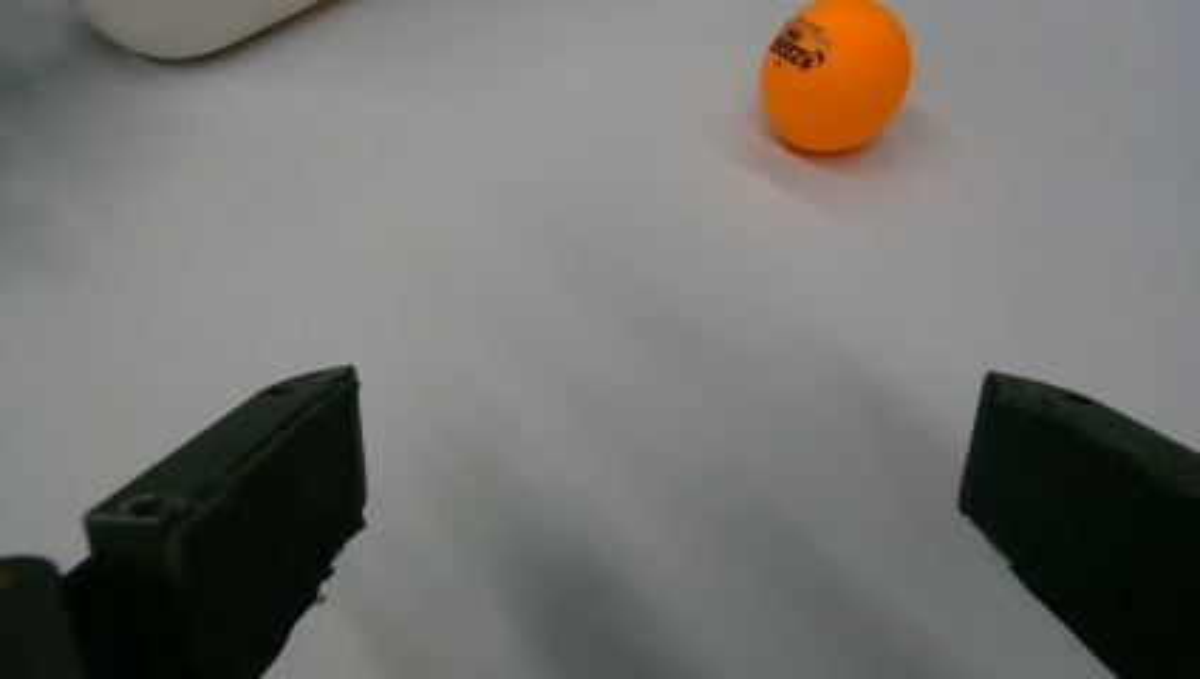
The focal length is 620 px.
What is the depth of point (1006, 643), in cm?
11.0
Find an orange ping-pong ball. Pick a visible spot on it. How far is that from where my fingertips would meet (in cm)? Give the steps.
Where the fingertips would meet: at (647, 375), depth ≈ 11.2 cm
Orange ping-pong ball: at (836, 77), depth ≈ 15.6 cm
Forward = object depth - fingertip depth = 15.6 - 11.2 = 4.4 cm
Right of the fingertips ≈ 5.2 cm
Down from the fingertips ≈ -7.3 cm
Total distance = √(forward² + right² + down²) = √(4.4² + 5.2² + (-7.3)²) = 10.0 cm
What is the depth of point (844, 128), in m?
0.164
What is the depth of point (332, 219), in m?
0.183
